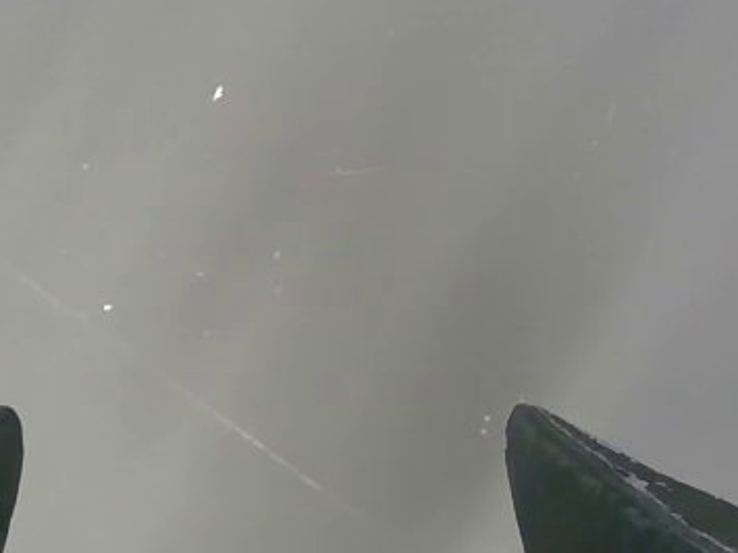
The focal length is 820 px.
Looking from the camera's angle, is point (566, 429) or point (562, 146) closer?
point (566, 429)

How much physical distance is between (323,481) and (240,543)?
0.144 feet

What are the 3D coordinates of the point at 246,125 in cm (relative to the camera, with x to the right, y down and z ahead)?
(-5.4, -6.6, 35.6)

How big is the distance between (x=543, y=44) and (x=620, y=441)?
0.16 meters

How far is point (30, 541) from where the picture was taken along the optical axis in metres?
0.34

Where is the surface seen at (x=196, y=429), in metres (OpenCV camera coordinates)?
(-0.073, 0.065, 0.339)

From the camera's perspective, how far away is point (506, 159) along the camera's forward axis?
33.9cm

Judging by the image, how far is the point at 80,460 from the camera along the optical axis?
343 mm

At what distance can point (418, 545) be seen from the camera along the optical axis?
32.1 centimetres

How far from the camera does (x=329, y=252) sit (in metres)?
0.34

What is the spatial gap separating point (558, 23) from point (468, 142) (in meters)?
0.06

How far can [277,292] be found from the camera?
0.34m

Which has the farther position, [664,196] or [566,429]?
[664,196]

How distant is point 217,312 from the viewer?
34.5 centimetres

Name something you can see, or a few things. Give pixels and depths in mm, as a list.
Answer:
- dark grey desk (285,119): 353 mm

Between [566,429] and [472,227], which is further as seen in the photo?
[472,227]

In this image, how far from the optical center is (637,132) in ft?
1.09

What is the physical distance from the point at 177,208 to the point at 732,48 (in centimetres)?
23.3
